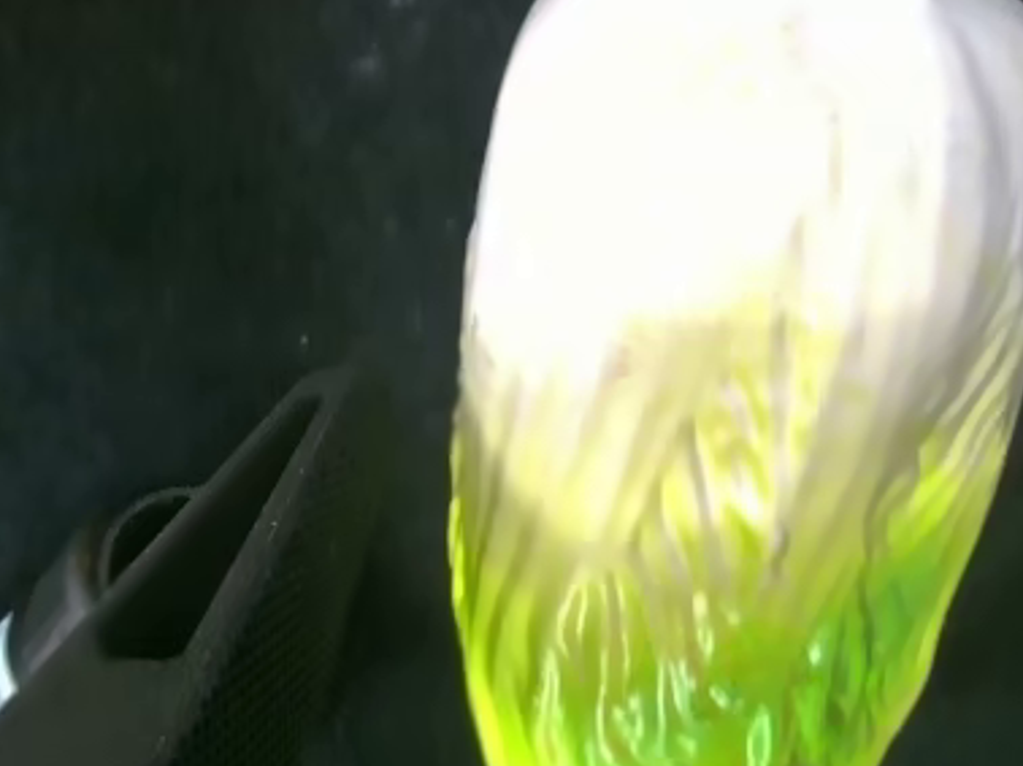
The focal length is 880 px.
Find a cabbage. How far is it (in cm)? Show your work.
Pixel: (761, 477)
Opposite edges: (461, 352), (1006, 456)
Apparent size = sqrt((1006 - 461)^2 + (456 - 352)^2) = 555 px
Physical size: about 7.5 cm
Depth = focal length * physical size / apparent size = 880 * 7.5 / 555 = 11.9 cm
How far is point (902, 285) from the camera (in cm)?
10.1
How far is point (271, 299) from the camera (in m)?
0.170
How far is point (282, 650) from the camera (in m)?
0.089
